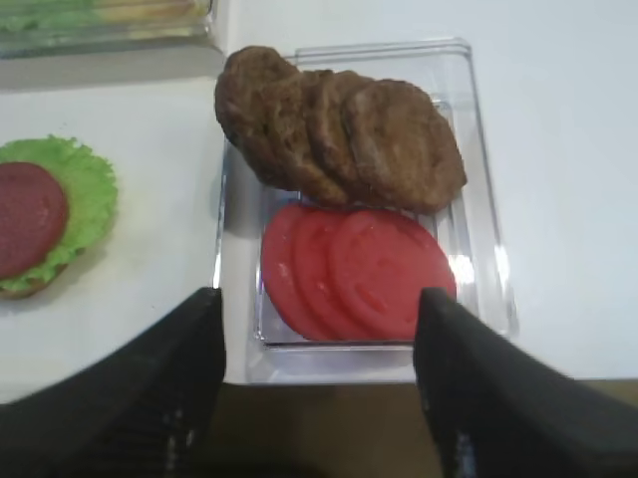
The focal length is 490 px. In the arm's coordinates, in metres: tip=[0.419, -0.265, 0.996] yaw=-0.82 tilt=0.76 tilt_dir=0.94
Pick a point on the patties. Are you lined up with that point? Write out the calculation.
Patties: pixel (339, 134)
Where the gripper would land if lowered vertically: (369, 373)
Offset right in the picture ≈ -0.009 m
Offset up in the picture ≈ 0.129 m
Picture right, in the arm's axes = (cos(yaw), sin(yaw)) = (cos(-0.82), sin(-0.82)) = (0.682, -0.731)
Picture up, in the arm's axes = (-sin(yaw), cos(yaw)) = (0.731, 0.682)
Move = offset right * picture right + offset up * picture up = -0.009 * (0.682, -0.731) + 0.129 * (0.731, 0.682) = (0.088, 0.095) m
Target = tip + move = (0.419, -0.265) + (0.088, 0.095) = (0.507, -0.170) m
Distance to move = sqrt(0.088^2 + 0.095^2) = 0.129 m
Lined up (within 0.02 m)? 0.129 >= 0.02, so no
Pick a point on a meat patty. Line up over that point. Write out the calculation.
Meat patty: pixel (404, 144)
Where the gripper would land if lowered vertically: (369, 373)
Offset right in the picture ≈ 0.027 m
Offset up in the picture ≈ 0.128 m
Picture right, in the arm's axes = (cos(yaw), sin(yaw)) = (cos(-0.82), sin(-0.82)) = (0.682, -0.731)
Picture up, in the arm's axes = (-sin(yaw), cos(yaw)) = (0.731, 0.682)
Move = offset right * picture right + offset up * picture up = 0.027 * (0.682, -0.731) + 0.128 * (0.731, 0.682) = (0.112, 0.068) m
Target = tip + move = (0.419, -0.265) + (0.112, 0.068) = (0.531, -0.197) m
Distance to move = sqrt(0.112^2 + 0.068^2) = 0.131 m
Lined up to begin with (within 0.02 m)? 0.131 >= 0.02, so no
